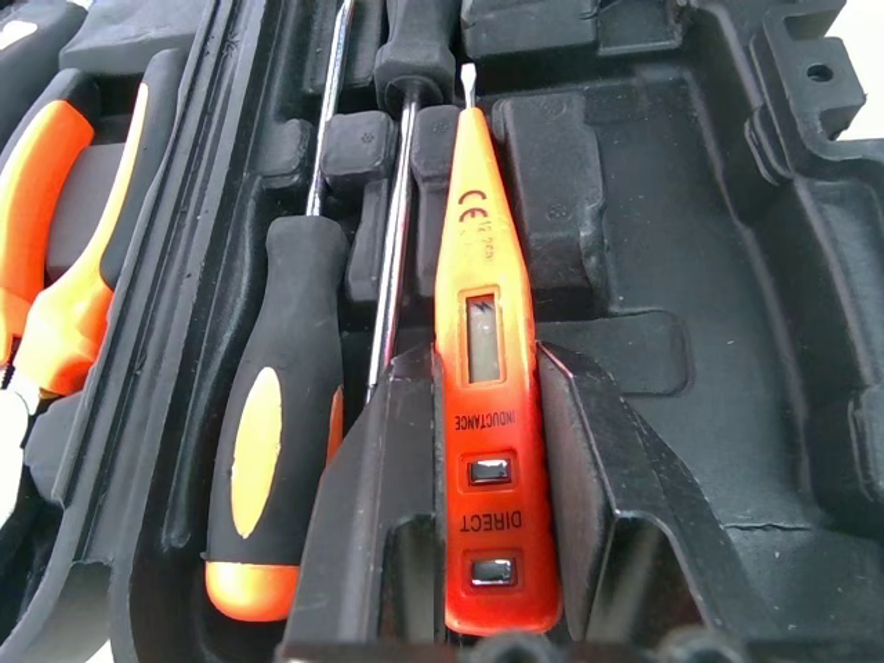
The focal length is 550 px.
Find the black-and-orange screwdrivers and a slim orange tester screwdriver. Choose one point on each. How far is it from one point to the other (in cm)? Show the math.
Black-and-orange screwdrivers: at (285, 442), depth ~ 10.2 cm
Slim orange tester screwdriver: at (486, 386), depth ~ 8.8 cm
Gap in the image plane ~ 3.8 cm
Depth gap = 10.2 - 8.8 = 1.4 cm
Total distance = sqrt(gap in the image plane**2 + depth gap**2) = sqrt(3.8**2 + 1.4**2) = 4.0 cm
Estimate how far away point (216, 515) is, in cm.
9.9
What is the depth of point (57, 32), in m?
0.169
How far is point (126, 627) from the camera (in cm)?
9.0
